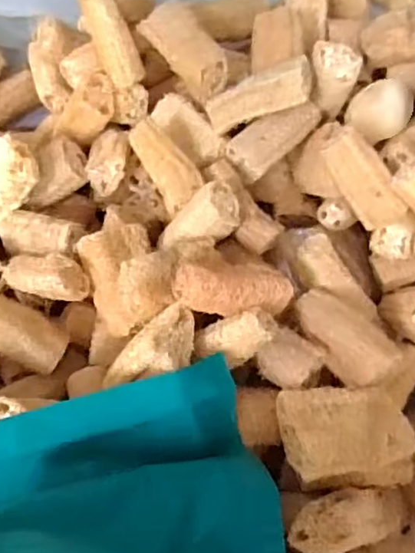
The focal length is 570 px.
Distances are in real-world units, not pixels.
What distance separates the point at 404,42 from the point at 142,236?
40.2 cm

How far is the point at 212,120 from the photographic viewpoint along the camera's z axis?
0.71m

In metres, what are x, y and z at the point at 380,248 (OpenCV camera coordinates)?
(0.210, -0.032, 0.702)

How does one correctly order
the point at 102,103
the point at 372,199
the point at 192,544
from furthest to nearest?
1. the point at 102,103
2. the point at 372,199
3. the point at 192,544

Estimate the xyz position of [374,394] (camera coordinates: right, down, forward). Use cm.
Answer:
(16.9, 12.0, 56.7)

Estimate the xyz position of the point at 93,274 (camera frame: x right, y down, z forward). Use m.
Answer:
(-0.126, -0.001, 0.633)

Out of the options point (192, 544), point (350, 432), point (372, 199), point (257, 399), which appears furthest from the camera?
point (372, 199)

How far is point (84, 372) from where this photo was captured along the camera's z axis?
63.3 centimetres

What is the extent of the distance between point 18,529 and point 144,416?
0.503ft

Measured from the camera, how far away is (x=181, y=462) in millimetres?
509

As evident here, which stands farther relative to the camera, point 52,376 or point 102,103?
point 102,103

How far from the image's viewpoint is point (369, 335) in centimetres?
58.2

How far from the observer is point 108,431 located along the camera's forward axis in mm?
506

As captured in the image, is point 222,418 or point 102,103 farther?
point 102,103

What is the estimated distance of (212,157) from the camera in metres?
0.71

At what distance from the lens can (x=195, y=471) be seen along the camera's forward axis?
0.51 m

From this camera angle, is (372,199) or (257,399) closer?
(257,399)

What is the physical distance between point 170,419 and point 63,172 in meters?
0.35

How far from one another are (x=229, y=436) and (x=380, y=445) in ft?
0.47

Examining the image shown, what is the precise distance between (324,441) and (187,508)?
5.59 inches

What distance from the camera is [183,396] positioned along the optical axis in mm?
535

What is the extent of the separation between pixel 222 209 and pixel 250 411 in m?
0.22

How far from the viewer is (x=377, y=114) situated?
682mm
